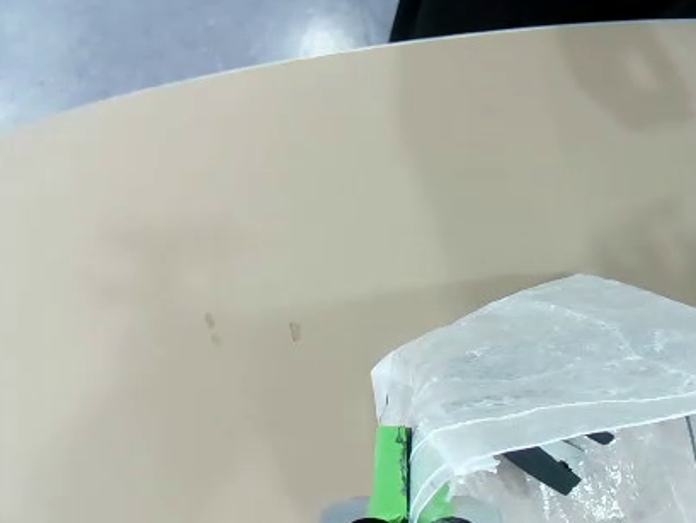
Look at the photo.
From the viewpoint of this photo, pixel column 171, row 169 is 423 millimeters away.
In the real scene, pixel column 171, row 169 and pixel column 337, row 186 are separated by 119 millimeters, point to point.
The segment joining pixel column 7, row 344 and pixel column 133, row 375 has a length of 104 millimeters.
Measured from the camera, pixel column 133, row 375 is 411 millimeters away.
